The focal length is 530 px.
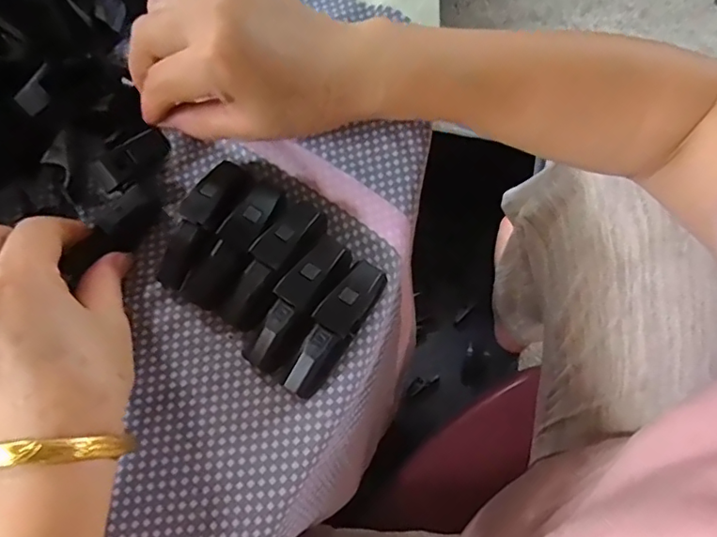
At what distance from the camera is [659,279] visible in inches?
14.30

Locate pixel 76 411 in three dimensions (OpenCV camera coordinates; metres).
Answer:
(-0.106, 0.054, 0.203)

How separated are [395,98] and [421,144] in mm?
40

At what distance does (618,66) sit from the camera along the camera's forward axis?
10.89 inches

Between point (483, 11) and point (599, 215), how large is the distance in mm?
1129

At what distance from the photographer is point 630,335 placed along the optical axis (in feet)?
1.264

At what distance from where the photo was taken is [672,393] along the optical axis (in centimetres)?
38.0

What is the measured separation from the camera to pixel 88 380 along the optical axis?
209 mm

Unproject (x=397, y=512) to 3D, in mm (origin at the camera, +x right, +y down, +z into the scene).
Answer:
(43, 272, 595)

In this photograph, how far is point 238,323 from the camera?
0.269 meters

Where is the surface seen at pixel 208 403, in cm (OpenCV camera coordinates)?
(-7.3, 6.6, 26.1)

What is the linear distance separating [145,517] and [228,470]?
0.042 metres

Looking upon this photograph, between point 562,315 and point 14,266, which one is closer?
point 14,266

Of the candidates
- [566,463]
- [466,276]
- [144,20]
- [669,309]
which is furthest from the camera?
[466,276]

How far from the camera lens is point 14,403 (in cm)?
19.9

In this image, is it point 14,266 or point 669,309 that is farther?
point 669,309

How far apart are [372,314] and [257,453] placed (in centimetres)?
8.7

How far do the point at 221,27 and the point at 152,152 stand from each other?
0.319 feet

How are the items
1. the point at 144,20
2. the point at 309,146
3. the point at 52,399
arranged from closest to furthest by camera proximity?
the point at 52,399, the point at 144,20, the point at 309,146

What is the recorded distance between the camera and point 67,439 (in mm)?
201

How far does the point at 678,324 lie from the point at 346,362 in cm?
24.9

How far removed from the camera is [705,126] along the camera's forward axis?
0.273m

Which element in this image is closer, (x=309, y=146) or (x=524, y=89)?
(x=524, y=89)
